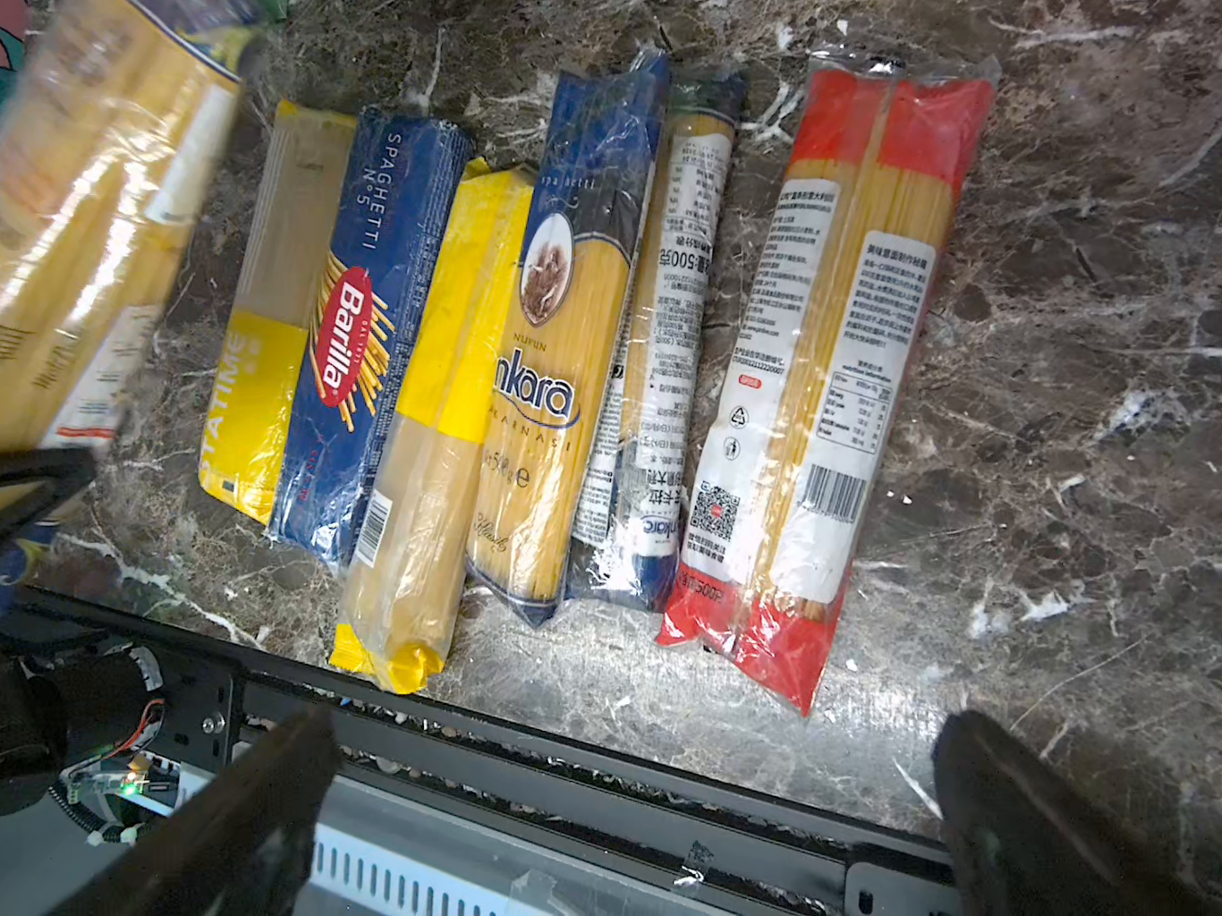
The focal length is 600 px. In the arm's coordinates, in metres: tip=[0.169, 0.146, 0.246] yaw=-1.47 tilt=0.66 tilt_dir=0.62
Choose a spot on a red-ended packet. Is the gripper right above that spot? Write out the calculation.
Red-ended packet: at (886, 142)
Going straight down, the gripper lands at: (780, 552)
Offset right in the picture ≈ 0.053 m
Offset up in the picture ≈ 0.178 m
Picture right, in the arm's axes = (cos(yaw), sin(yaw)) = (cos(-1.47), sin(-1.47)) = (0.101, -0.995)
Picture up, in the arm's axes = (-sin(yaw), cos(yaw)) = (0.995, 0.101)
Move = offset right * picture right + offset up * picture up = 0.053 * (0.101, -0.995) + 0.178 * (0.995, 0.101) = (0.182, -0.035) m
Goal = tip + move = (0.169, 0.146) + (0.182, -0.035) = (0.351, 0.111) m
Distance to move = sqrt(0.182^2 + (-0.035)^2) = 0.185 m
Lined up (within 0.02 m)? 0.185 >= 0.02, so no
